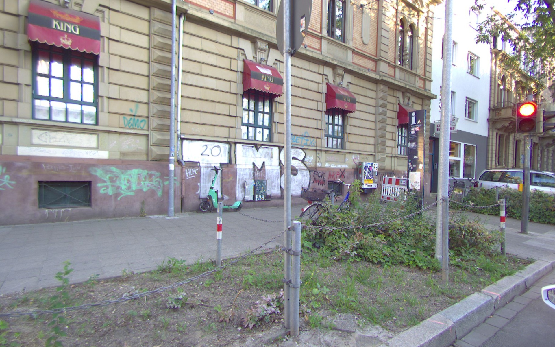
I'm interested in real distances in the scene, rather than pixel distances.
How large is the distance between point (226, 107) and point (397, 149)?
29.9 feet

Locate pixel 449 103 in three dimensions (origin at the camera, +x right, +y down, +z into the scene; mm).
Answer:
(2415, -989, 4059)

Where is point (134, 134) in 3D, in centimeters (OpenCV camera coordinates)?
(-350, -95, 687)

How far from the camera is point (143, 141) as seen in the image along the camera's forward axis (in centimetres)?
695

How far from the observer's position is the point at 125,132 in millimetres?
6771

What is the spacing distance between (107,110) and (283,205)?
212 inches

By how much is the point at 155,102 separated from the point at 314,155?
18.4 feet

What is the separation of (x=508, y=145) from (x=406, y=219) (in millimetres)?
24215

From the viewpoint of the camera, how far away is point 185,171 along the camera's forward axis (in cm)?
753

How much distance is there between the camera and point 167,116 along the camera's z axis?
22.6ft

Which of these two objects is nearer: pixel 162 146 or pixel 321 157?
pixel 162 146

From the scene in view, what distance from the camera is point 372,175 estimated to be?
12.2 meters

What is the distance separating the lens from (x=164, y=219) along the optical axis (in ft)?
20.5

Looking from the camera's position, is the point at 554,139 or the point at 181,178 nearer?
the point at 181,178

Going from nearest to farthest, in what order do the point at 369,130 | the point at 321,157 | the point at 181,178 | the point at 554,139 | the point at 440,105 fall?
1. the point at 440,105
2. the point at 181,178
3. the point at 321,157
4. the point at 369,130
5. the point at 554,139

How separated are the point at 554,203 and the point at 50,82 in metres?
13.7

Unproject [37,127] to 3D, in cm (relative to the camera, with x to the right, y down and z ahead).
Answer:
(-491, -94, 577)

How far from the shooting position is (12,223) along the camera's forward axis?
5330 mm

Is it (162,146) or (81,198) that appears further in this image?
(162,146)

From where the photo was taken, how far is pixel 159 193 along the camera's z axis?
7075 millimetres

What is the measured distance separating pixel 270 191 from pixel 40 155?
5777 millimetres

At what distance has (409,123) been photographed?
276 inches

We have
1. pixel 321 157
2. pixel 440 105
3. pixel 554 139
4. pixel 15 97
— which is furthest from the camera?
pixel 554 139
